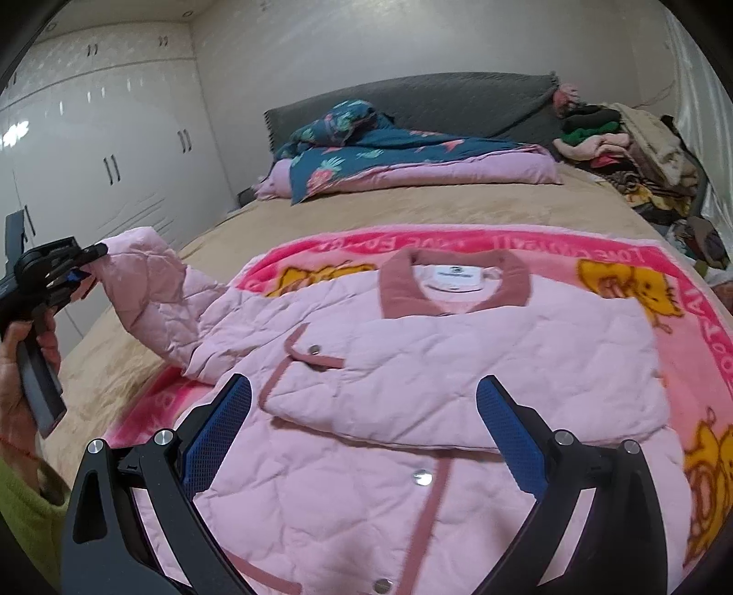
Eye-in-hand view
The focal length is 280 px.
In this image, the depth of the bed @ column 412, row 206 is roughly 0.871 m.
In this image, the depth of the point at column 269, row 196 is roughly 1.492 m.
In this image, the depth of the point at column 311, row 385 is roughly 0.254 m.
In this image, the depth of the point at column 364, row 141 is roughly 1.245 m.
